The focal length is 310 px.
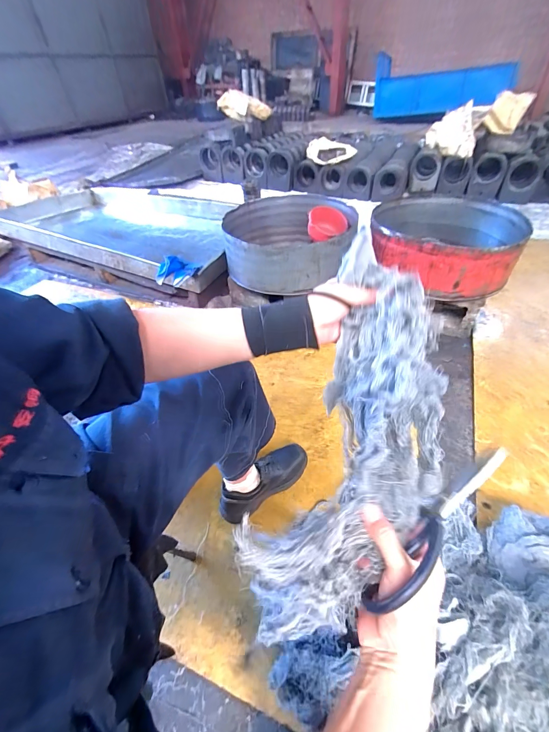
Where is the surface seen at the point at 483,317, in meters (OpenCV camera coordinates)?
(0.861, -0.203, 1.245)

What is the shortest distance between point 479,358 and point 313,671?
1.04 meters

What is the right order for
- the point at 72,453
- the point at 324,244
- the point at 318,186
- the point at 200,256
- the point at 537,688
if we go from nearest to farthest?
the point at 72,453
the point at 537,688
the point at 324,244
the point at 200,256
the point at 318,186

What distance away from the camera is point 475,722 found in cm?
44.4

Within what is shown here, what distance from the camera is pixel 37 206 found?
6.996 ft

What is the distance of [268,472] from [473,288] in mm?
915

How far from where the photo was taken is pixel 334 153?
231.7 centimetres

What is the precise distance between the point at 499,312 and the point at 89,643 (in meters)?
1.57

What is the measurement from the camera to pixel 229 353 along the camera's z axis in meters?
0.38

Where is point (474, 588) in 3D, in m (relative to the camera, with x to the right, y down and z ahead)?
(0.381, 0.420, 0.581)

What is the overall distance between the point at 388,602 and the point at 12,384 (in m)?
0.32

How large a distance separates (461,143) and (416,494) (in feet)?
8.54

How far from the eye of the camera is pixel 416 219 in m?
1.33

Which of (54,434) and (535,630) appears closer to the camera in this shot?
(54,434)

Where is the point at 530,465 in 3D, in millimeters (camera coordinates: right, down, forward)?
(705, 270, 832)

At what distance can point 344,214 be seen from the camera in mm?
1320

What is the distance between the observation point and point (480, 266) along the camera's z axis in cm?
98.0

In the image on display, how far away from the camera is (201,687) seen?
1.954ft

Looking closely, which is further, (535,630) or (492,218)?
(492,218)

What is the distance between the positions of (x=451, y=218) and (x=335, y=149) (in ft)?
4.82

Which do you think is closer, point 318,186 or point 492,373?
point 492,373

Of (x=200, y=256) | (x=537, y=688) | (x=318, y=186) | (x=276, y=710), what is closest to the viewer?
(x=537, y=688)

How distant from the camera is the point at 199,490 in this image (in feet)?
2.83
